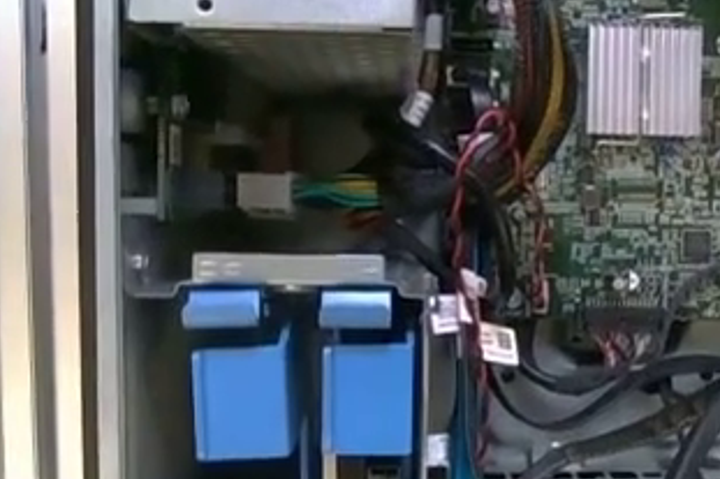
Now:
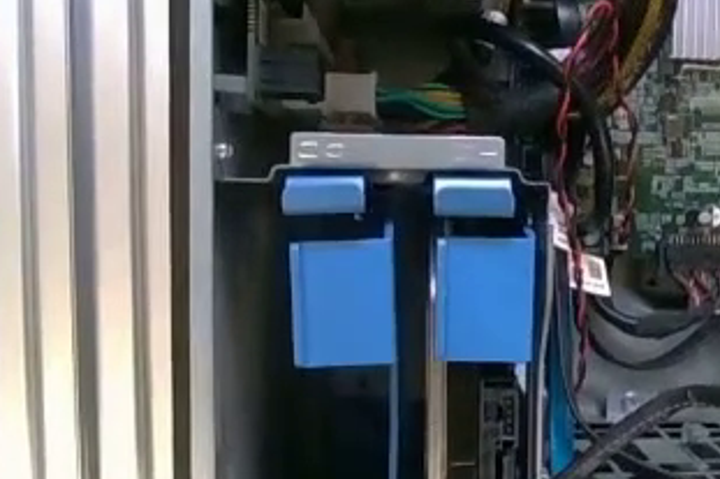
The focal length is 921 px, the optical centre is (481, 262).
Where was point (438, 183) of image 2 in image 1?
[326, 297]
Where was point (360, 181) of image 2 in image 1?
[255, 295]
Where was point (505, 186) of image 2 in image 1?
[385, 299]
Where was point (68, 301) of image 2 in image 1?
[25, 359]
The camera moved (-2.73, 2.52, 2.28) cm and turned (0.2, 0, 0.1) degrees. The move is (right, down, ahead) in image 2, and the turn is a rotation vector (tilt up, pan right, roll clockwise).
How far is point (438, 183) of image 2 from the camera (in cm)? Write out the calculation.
Match in image 1: (326, 297)
Lens distortion: small
Without the rotation = (326, 297) rotated by (-0.2, 0, -0.1) degrees = (326, 300)
Parallax in y = 300 - 183 = 117 px
Pixels from centre = 300 - 262 = 38 px
Depth = (focal length × move down - pixels from centre × move ahead) / parallax = (921 × 2.52 - 38 × 2.28) / 117 = (2320.92 - 86.64) / 117 = 2234.28 / 117 = 19.1 cm
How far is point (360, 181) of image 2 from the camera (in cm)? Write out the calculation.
Match in image 1: (255, 295)
Lens distortion: small
Without the rotation = (255, 295) rotated by (-0.2, 0, -0.1) degrees = (255, 299)
Parallax in y = 299 - 181 = 118 px
Pixels from centre = 299 - 262 = 37 px
Depth = (focal length × move down - pixels from centre × move ahead) / parallax = (921 × 2.52 - 37 × 2.28) / 118 = (2320.92 - 84.36) / 118 = 2236.56 / 118 = 19.0 cm
